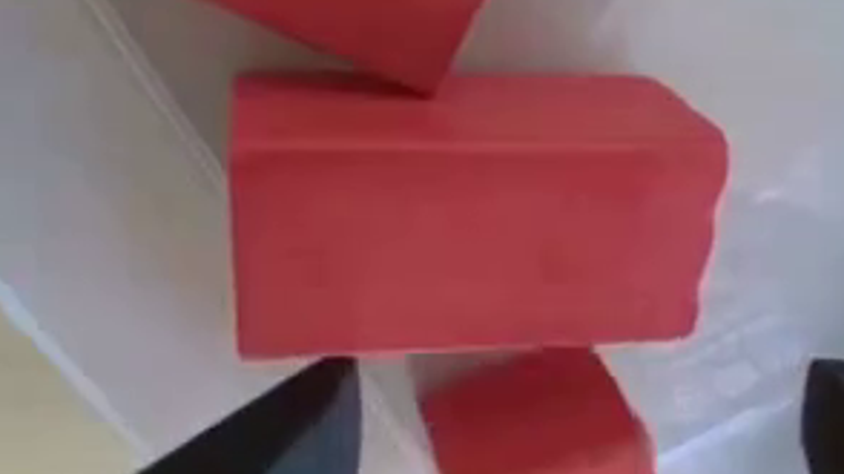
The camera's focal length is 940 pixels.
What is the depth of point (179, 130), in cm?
14.0
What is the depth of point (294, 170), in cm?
10.3
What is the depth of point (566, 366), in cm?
16.5
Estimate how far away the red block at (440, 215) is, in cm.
11.2
